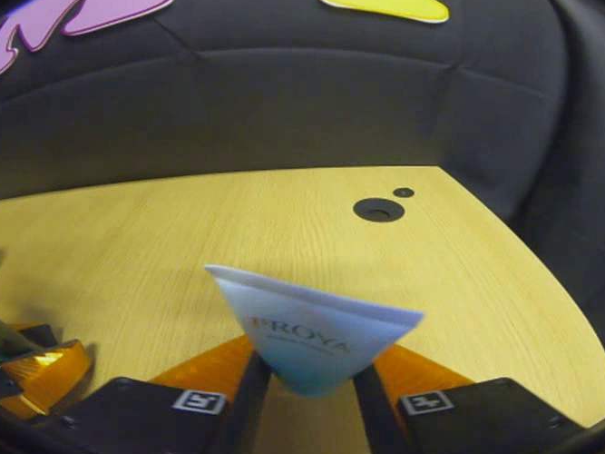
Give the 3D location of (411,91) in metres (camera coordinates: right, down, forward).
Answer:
(0.137, -0.200, 0.287)

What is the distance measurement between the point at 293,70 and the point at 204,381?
0.324 metres

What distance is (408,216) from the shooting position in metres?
0.271

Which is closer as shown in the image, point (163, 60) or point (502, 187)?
point (163, 60)

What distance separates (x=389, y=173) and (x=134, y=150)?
0.358 metres

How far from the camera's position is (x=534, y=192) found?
1.336 ft

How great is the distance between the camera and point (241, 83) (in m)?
0.268

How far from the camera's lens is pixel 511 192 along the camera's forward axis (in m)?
0.423

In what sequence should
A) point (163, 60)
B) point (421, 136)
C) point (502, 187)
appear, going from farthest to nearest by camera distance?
point (502, 187)
point (421, 136)
point (163, 60)

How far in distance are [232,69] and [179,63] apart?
0.067 metres

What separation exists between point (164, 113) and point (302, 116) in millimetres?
175

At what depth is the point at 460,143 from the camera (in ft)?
1.149

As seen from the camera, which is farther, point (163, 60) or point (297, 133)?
point (297, 133)

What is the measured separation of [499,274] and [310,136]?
0.927ft

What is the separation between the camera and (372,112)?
0.313 metres

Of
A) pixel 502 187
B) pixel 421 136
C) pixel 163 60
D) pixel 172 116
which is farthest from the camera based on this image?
pixel 502 187

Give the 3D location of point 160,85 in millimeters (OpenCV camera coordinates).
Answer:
(-170, -195, 247)

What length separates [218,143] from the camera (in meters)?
0.329

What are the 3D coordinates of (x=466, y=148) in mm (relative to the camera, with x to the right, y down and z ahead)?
(256, -145, 355)

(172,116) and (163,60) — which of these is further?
(172,116)

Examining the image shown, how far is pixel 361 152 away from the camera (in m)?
0.363

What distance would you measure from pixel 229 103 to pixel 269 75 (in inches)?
2.37

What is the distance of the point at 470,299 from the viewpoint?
171 millimetres
